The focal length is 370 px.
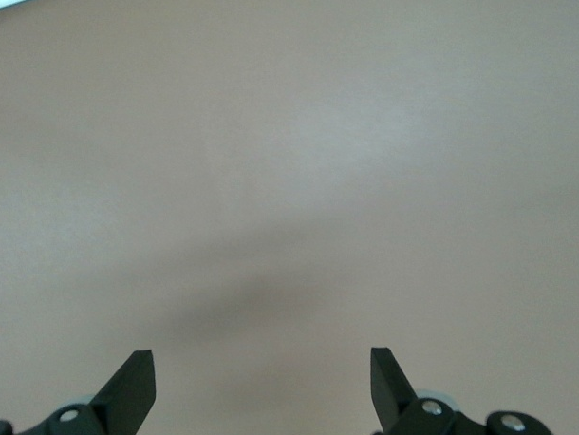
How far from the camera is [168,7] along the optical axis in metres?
0.557

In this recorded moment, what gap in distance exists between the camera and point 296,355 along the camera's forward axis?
0.589 m

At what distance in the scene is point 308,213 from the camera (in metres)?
0.574

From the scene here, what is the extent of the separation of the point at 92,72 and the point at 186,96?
0.154 meters

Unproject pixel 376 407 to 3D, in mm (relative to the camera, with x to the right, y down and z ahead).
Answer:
(34, 75, 142)

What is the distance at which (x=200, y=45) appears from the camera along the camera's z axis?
0.557 meters

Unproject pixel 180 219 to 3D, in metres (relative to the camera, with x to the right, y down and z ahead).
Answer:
(-0.173, 0.004, 0.582)

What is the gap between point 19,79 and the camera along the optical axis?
0.578m

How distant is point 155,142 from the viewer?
57.5cm

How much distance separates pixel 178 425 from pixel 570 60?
2.724 feet

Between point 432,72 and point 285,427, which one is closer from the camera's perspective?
point 432,72

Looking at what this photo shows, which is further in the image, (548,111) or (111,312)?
(111,312)

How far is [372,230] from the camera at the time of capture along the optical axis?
1.881 ft

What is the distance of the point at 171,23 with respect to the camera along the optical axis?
557 mm

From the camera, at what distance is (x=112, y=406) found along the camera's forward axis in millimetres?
114

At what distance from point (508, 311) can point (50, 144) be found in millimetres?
776

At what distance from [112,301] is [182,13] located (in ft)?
1.532

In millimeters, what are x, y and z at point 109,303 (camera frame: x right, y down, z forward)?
(-296, 141, 596)

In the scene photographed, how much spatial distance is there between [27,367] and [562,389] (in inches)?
34.69

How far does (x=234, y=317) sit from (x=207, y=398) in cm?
14.9

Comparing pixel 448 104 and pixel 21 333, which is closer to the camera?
pixel 448 104
